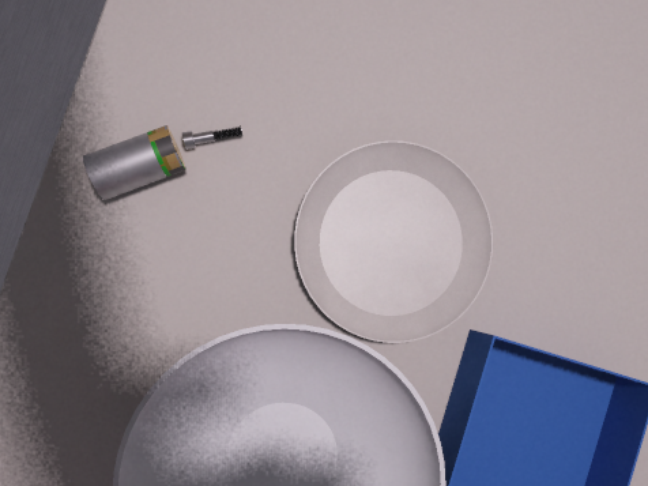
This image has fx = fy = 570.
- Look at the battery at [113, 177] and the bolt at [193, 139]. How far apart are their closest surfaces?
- Approximately 0.4 cm.
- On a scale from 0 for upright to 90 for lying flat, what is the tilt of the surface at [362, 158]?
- Approximately 54 deg.
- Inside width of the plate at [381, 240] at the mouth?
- Approximately 14.8 cm.
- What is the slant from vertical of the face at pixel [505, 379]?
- Approximately 90 deg.
